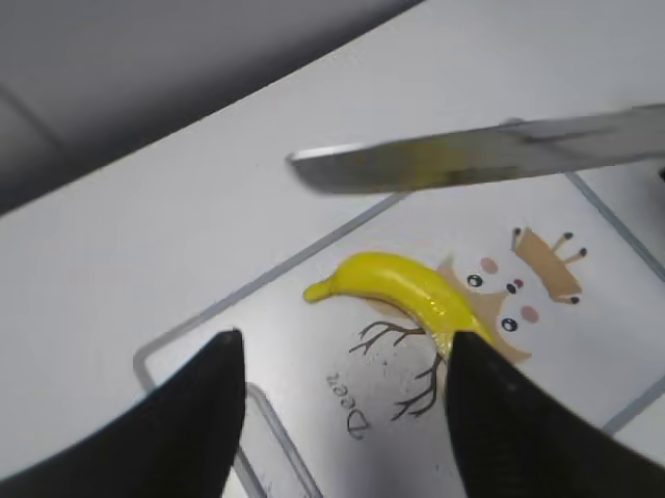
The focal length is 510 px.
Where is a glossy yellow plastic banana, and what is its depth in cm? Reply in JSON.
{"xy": [393, 279], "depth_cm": 35.2}
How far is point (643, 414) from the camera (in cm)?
35.9
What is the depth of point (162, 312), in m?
0.38
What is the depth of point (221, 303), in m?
0.37
